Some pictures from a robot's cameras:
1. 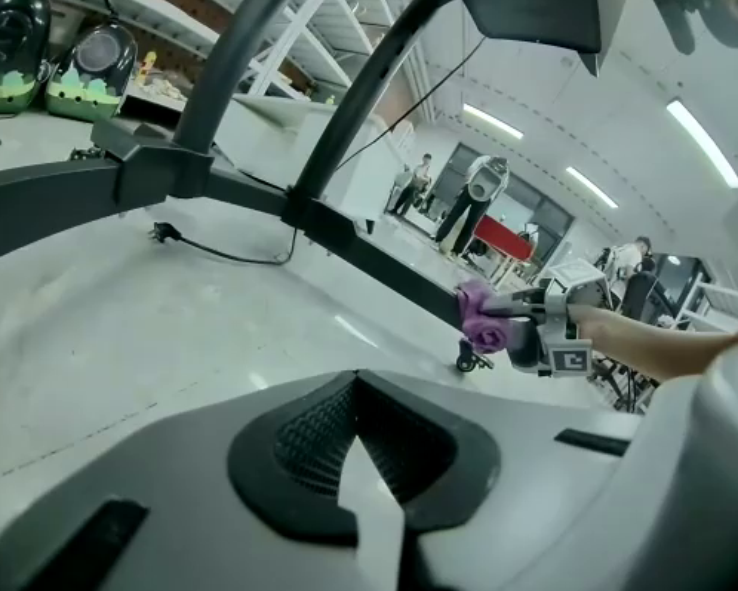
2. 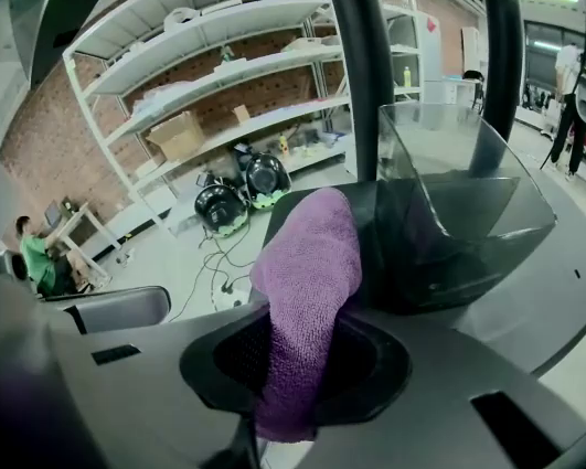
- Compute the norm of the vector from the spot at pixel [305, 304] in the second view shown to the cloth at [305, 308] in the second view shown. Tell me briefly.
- Around 2 millimetres, point to point.
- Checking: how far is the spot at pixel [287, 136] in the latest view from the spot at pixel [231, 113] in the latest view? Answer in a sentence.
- That's roughly 657 millimetres.
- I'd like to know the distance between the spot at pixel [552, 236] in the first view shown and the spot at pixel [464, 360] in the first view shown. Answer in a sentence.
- It's about 6260 millimetres.
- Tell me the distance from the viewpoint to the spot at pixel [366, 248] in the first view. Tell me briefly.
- 376 millimetres, roughly.
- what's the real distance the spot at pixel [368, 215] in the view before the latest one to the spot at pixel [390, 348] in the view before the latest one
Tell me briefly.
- About 759 millimetres, straight-line.
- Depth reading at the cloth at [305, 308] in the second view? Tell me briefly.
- Somewhere near 76 millimetres.
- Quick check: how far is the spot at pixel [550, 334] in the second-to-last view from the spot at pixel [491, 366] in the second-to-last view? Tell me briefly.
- ~205 millimetres
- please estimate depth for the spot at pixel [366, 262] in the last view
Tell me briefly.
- Roughly 134 millimetres.
